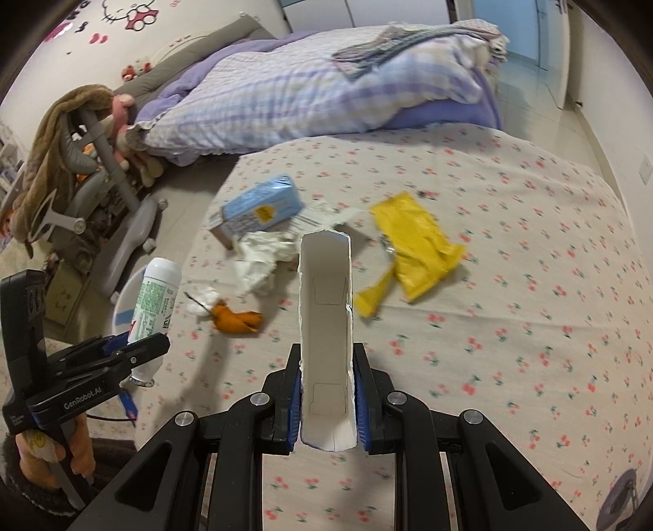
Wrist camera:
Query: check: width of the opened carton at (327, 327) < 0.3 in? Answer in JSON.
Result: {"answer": false}
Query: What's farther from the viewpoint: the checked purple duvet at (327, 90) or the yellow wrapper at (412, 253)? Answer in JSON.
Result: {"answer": "checked purple duvet"}
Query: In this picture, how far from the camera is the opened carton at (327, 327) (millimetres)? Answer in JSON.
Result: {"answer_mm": 96}
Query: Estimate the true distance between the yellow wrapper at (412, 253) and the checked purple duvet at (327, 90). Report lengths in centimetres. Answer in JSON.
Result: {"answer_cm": 34.6}
